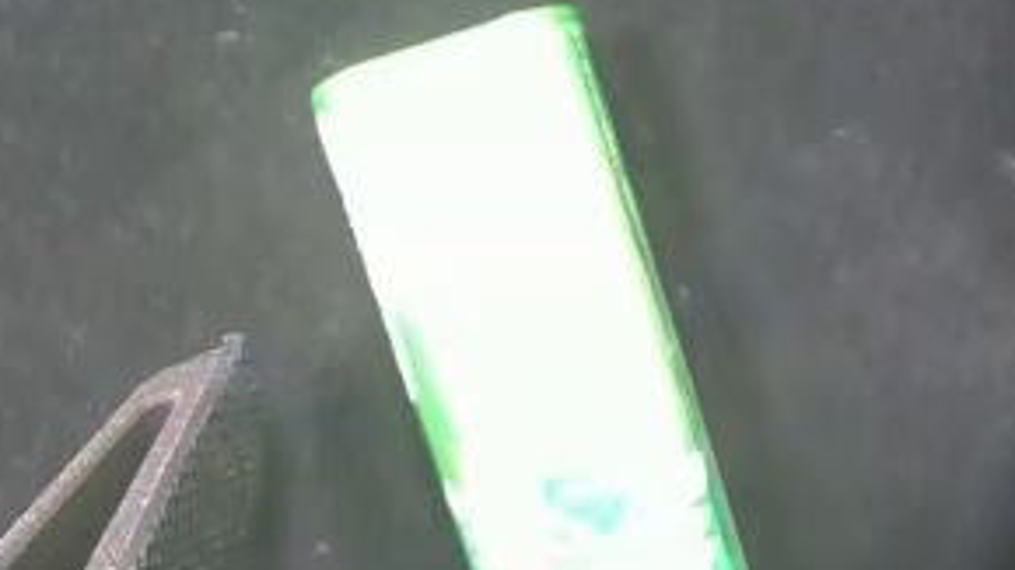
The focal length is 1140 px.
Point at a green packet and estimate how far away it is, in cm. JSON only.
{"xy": [463, 120], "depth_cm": 11.4}
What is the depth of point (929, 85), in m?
0.130
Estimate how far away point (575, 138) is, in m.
0.116
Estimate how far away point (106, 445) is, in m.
0.110
